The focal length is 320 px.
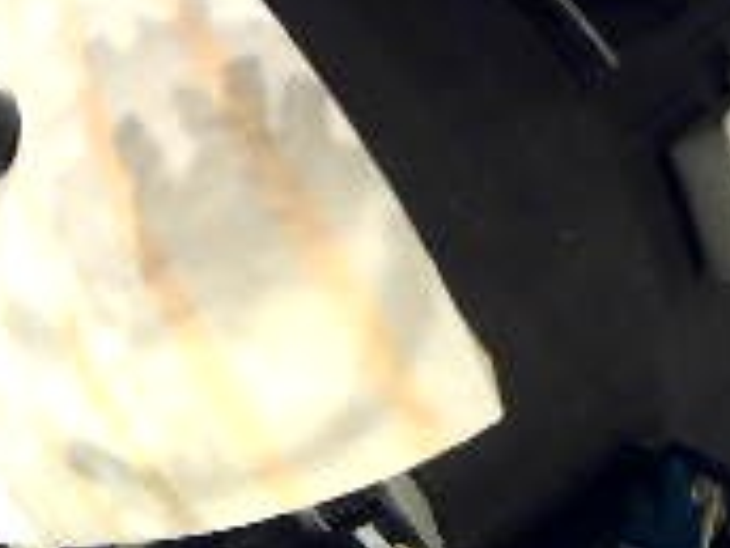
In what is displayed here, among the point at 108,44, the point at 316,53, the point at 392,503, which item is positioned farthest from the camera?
the point at 316,53

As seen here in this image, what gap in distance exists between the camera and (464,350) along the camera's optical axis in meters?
0.13

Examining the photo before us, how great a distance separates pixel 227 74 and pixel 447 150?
0.71 metres

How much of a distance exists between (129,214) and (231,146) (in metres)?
0.06

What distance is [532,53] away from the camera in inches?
29.68

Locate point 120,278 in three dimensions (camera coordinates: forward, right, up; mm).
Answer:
(122, -112, -2)

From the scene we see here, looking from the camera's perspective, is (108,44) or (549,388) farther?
(549,388)

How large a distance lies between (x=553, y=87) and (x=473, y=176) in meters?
0.40

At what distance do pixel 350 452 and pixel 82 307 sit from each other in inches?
5.77

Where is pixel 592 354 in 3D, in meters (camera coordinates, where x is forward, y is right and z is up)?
(0.758, 0.618, -0.214)

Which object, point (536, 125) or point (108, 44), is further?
point (536, 125)

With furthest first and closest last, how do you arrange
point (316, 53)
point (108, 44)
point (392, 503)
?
point (316, 53) > point (392, 503) > point (108, 44)

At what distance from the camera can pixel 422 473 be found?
2.457 ft

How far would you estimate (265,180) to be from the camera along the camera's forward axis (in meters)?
0.12

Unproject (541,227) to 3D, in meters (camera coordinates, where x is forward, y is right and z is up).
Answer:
(0.750, 0.442, 0.114)

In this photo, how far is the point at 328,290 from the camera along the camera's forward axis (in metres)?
0.12

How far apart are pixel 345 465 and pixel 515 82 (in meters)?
0.96

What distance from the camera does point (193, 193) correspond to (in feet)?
0.40

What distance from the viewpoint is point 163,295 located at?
12.2cm

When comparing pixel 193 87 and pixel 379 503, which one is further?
pixel 379 503

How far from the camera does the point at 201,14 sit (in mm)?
121

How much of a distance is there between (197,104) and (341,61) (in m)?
0.78

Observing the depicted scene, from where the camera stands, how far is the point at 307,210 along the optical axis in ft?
0.41
